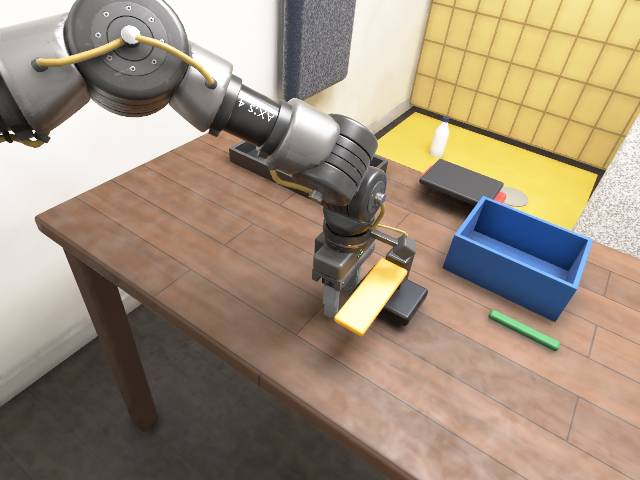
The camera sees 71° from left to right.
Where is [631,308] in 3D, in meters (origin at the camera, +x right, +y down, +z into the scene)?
(0.537, 0.118, 0.771)

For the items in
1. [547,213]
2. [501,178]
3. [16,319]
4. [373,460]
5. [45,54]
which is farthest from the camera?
[501,178]

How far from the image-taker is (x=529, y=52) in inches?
102.30

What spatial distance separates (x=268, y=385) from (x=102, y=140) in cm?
99.5

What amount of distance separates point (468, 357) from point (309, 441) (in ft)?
2.807

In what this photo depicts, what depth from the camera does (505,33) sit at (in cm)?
261.9

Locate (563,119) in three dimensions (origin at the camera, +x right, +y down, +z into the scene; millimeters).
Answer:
(1456, -720, 2677)

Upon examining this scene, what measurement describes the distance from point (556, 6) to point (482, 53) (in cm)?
44.8

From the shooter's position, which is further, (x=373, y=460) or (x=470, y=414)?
(x=470, y=414)

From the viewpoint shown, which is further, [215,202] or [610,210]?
[610,210]

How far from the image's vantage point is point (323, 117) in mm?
477

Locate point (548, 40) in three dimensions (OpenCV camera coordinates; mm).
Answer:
(1283, -1121, 2515)

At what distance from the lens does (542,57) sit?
257.4cm

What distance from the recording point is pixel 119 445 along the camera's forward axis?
1305 mm

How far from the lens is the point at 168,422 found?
136.8 cm

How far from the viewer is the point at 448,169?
3.179ft

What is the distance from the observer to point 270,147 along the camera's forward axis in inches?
18.47

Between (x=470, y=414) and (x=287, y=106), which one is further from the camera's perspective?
(x=470, y=414)

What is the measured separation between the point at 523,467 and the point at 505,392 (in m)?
0.102

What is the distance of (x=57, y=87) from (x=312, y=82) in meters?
1.582

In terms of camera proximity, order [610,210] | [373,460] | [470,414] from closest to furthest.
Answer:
[373,460] < [470,414] < [610,210]

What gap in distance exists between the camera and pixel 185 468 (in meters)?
1.272

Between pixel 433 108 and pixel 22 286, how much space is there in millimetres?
2668
